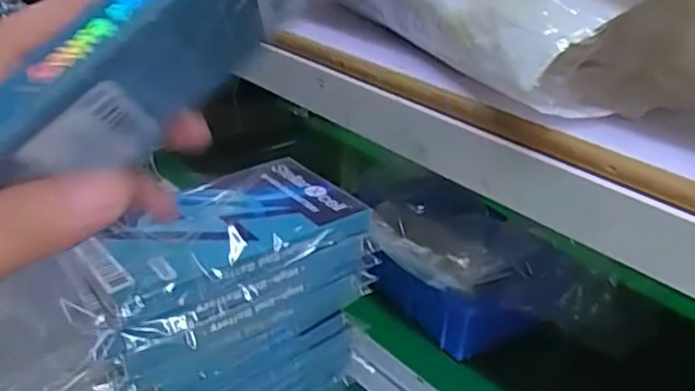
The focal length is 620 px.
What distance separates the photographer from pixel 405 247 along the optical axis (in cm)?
47.4

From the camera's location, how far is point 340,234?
0.31 metres

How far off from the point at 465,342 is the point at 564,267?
11.0 cm

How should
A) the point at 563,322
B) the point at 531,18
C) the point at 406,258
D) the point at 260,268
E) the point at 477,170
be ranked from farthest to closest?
the point at 406,258 → the point at 563,322 → the point at 477,170 → the point at 531,18 → the point at 260,268

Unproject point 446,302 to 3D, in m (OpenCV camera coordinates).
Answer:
(0.078, 0.085, 0.487)

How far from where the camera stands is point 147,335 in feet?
0.85

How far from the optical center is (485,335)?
1.590ft

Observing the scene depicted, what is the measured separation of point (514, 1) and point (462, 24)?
3.7cm

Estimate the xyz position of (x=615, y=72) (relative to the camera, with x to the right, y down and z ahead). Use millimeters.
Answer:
(170, -78, 392)

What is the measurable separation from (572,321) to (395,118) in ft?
0.62

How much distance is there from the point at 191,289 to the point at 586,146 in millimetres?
212

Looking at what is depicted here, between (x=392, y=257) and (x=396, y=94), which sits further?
(x=392, y=257)

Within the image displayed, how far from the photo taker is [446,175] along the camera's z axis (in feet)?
1.33

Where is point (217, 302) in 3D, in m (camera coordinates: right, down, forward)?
(-0.058, 0.048, 0.275)

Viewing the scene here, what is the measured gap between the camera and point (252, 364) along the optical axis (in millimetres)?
327

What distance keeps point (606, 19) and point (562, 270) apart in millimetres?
190

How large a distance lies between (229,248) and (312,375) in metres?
0.13

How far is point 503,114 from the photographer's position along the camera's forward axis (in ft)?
1.17

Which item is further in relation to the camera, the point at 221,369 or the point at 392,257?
the point at 392,257

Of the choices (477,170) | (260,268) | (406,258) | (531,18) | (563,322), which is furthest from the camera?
(406,258)

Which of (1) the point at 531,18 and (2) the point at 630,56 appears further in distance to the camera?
(2) the point at 630,56

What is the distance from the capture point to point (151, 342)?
0.26m

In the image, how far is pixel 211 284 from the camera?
270 mm
